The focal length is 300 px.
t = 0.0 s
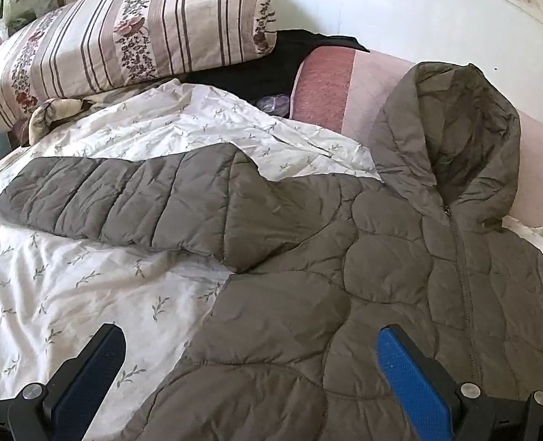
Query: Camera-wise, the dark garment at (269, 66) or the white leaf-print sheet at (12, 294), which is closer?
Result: white leaf-print sheet
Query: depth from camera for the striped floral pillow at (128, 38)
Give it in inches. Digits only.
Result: 17.4
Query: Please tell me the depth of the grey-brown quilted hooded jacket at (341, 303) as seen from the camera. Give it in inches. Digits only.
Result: 9.7
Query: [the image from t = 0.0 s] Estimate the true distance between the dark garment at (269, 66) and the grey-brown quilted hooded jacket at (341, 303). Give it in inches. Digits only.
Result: 20.6
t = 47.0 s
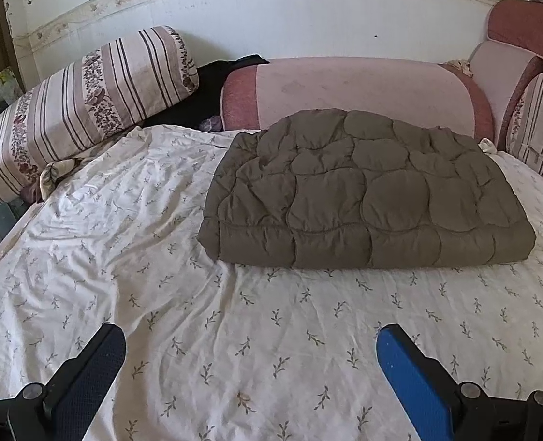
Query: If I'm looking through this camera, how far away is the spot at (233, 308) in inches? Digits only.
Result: 14.0
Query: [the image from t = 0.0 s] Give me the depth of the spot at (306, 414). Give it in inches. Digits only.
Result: 6.6
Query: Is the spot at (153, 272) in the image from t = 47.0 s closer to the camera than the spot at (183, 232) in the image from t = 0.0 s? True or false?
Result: False.
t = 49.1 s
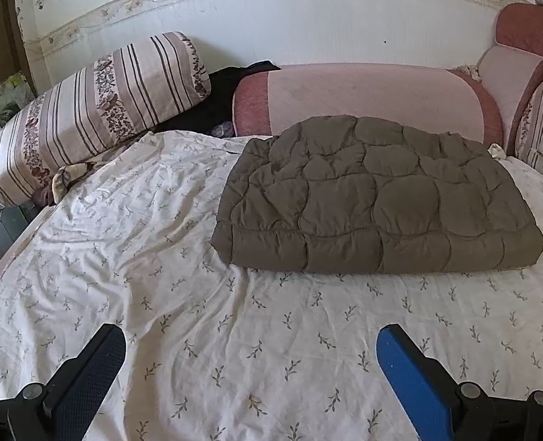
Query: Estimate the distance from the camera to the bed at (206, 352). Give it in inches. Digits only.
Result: 12.2
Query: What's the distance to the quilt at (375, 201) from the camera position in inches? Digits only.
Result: 15.0
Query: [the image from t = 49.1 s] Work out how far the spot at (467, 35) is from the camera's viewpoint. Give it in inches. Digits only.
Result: 30.4
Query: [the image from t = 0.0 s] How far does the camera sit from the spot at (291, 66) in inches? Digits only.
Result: 22.9
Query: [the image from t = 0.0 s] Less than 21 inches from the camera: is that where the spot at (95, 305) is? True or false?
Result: True.
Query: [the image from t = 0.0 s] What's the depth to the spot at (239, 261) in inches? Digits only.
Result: 10.3
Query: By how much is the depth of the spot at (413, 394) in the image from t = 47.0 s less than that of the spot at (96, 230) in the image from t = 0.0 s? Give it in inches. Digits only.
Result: 8.2
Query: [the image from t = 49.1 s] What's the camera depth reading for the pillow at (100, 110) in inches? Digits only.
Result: 26.1
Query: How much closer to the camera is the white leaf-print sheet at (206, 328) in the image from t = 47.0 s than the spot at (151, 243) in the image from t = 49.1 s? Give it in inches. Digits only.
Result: 5.5
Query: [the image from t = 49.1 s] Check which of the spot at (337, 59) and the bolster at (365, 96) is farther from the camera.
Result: spot at (337, 59)
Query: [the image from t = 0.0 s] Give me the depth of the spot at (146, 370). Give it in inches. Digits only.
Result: 7.9
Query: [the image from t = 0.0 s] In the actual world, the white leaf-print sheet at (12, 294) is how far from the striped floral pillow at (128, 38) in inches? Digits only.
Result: 19.0
